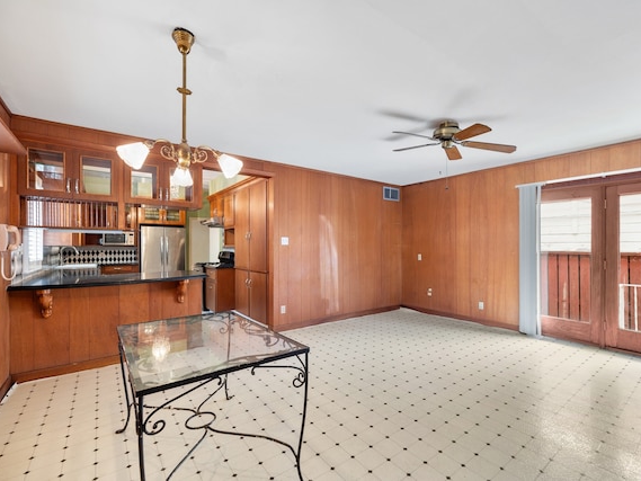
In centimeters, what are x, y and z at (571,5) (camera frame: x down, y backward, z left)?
(-121, -158, -130)

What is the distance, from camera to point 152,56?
2140mm

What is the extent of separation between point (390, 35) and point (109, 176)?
10.5 feet

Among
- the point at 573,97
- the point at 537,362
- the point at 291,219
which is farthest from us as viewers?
the point at 291,219

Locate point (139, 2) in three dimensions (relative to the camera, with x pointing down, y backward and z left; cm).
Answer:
(-121, -167, 91)

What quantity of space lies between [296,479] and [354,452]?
41cm

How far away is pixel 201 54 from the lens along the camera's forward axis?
6.89ft

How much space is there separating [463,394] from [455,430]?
23.2 inches

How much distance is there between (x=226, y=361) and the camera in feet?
5.81

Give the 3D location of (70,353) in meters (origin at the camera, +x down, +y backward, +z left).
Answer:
(1.12, -3.32, 2.48)

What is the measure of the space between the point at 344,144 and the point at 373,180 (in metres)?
2.16

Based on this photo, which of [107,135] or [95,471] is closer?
[95,471]

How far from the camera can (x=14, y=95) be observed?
8.92ft

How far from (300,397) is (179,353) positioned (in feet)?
4.08

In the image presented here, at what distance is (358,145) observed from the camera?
154 inches

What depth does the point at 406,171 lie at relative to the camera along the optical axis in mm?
5173

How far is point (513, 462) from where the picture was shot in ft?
6.17

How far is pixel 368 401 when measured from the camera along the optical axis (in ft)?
8.68

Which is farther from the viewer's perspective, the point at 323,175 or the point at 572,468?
the point at 323,175

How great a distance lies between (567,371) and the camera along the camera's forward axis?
3.17 meters

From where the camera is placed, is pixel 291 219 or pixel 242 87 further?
pixel 291 219

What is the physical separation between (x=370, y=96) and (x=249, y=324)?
2.09 m

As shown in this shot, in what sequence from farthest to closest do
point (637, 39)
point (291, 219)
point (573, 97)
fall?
point (291, 219) > point (573, 97) > point (637, 39)
